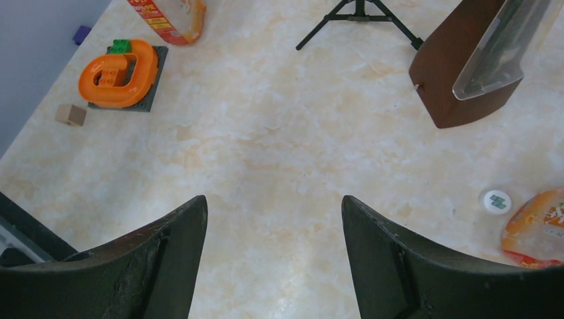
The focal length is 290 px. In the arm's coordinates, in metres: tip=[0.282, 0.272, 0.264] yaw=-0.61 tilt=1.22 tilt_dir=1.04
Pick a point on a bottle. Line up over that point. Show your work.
Bottle: at (175, 16)
Spot straight below the gripper: (316, 239)
Gap right in the image ≈ -0.197 m
Gap up in the image ≈ 0.329 m
Image right, in the arm's axes = (cos(yaw), sin(yaw)) = (cos(-0.61), sin(-0.61)) = (0.820, -0.573)
Image up, in the arm's axes = (-sin(yaw), cos(yaw)) = (0.573, 0.820)
Move = gap right × image right + gap up × image up = -0.197 × (0.820, -0.573) + 0.329 × (0.573, 0.820) = (0.027, 0.383) m
Target = tip + move = (0.282, 0.272) + (0.027, 0.383) = (0.309, 0.655) m
Length of the move = √(0.027² + 0.383²) = 0.384 m
Lined up before the move (within 0.02 m)? 0.384 ≥ 0.02, so no
